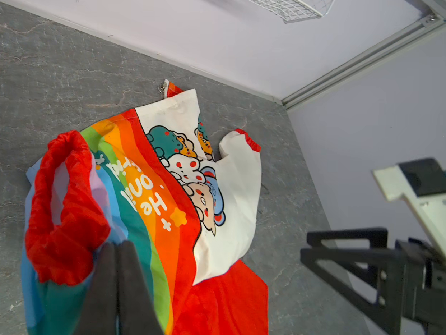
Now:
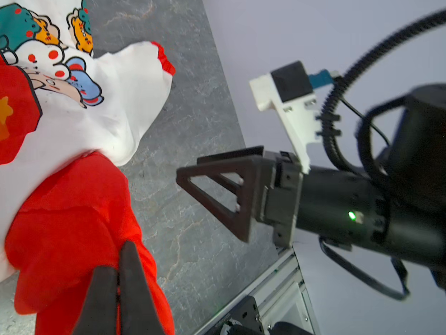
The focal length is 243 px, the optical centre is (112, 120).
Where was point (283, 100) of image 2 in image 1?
moved
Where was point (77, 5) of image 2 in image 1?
[197, 122]
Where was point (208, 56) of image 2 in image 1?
[298, 168]
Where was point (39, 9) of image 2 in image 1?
[177, 128]
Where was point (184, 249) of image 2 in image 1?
out of view
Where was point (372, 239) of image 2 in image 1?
moved
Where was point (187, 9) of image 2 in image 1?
[276, 125]
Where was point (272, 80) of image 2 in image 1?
moved
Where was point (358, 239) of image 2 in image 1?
moved
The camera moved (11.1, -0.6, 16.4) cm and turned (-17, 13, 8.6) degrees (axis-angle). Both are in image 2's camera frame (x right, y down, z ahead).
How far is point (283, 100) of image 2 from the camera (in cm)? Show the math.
In image 1: it moved, so can't triangulate
Depth ≈ 22.3 cm
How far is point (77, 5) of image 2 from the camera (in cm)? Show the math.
In image 1: (197, 122)
Lens distortion: small, but non-square pixels can throw off triangulation
Depth ≈ 39.3 cm
